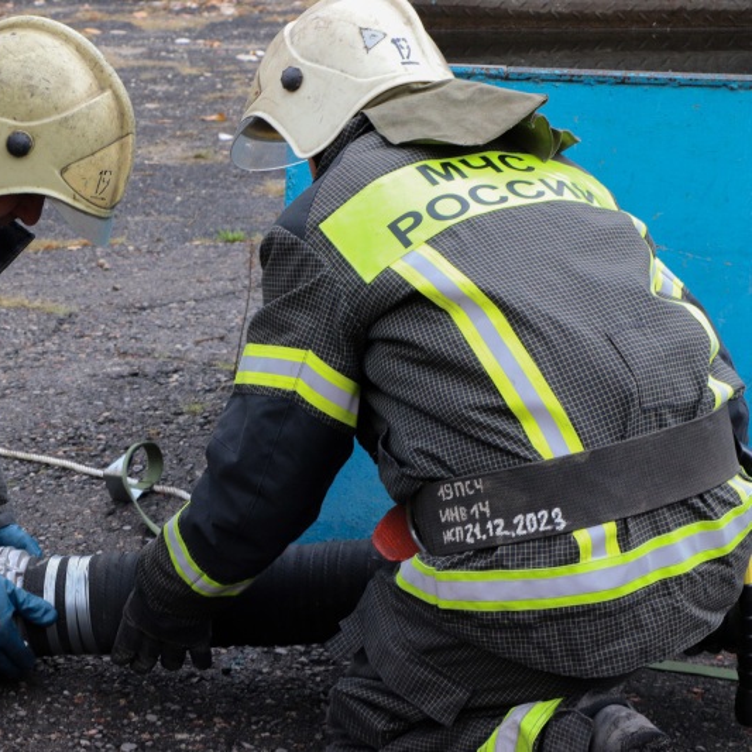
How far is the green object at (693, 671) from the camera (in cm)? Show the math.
Opposite edges: (649, 665), (737, 677)
Physical span ≈ 19.4 cm
Span in the image = √((737 − 649)² + (677 − 665)²) = 89 px
Focal length ≈ 2290 px
Depth = focal length × physical span ÷ span in the image = 2290 × 19.4 ÷ 89 = 499.2 cm
